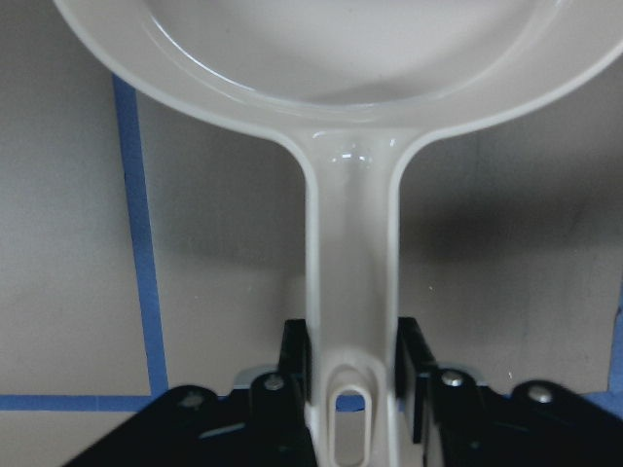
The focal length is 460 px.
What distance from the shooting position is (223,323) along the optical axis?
22.8 centimetres

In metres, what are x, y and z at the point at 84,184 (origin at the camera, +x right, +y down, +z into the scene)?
(-0.111, -0.023, 0.214)

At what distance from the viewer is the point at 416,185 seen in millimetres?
211

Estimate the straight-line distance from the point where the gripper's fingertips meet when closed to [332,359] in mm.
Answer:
9

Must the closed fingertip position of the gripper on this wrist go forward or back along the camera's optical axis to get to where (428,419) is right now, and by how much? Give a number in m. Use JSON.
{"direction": "back", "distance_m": 0.050}

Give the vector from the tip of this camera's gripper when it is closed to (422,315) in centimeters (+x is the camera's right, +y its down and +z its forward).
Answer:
(4.0, 0.3, 6.6)

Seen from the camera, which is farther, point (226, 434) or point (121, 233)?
point (121, 233)

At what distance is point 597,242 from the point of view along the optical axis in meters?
0.22

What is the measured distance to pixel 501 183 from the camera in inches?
8.27

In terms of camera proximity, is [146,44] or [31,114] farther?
[31,114]

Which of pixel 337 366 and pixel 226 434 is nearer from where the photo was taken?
pixel 226 434

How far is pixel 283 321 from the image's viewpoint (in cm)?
22.7

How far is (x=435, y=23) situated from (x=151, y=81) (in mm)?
117

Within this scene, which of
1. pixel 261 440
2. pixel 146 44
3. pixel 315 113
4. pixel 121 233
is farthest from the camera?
pixel 121 233

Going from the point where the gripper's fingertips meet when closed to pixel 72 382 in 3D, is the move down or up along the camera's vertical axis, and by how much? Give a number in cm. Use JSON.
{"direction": "down", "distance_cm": 4.0}

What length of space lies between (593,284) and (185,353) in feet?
0.67

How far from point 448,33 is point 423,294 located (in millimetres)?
118

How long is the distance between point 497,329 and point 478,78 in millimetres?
121

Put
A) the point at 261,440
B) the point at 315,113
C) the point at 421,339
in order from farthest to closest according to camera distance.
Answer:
the point at 315,113, the point at 421,339, the point at 261,440

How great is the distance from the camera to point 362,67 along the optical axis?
195 mm

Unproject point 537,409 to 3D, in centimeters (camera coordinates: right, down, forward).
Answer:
(4.8, 3.9, 10.0)

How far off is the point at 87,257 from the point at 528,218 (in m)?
0.21

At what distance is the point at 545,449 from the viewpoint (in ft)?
0.32

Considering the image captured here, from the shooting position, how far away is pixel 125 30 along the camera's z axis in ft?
0.55

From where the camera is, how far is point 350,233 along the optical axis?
0.517 ft

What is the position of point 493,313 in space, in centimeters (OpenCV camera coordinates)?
(8.6, 4.0, 22.5)

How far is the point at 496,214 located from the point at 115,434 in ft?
0.59
